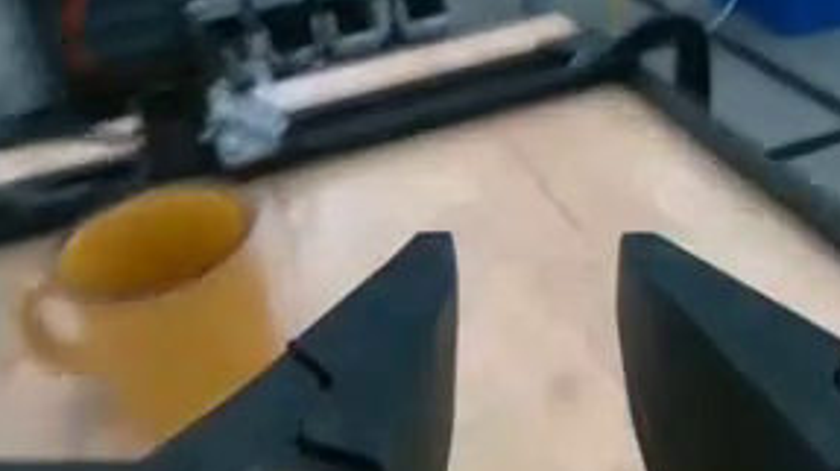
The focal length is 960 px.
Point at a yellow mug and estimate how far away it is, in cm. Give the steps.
Pixel: (159, 308)
Opposite edges: (93, 375), (255, 214)
Size in the image = √((255 - 93)² + (375 - 214)²) = 228 px
True size ≈ 11.4 cm
Depth = focal length × true size / size in the image = 960 × 11.4 / 228 = 48.0 cm
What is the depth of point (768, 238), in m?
0.572
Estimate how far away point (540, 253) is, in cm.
59.5
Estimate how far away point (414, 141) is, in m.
0.755
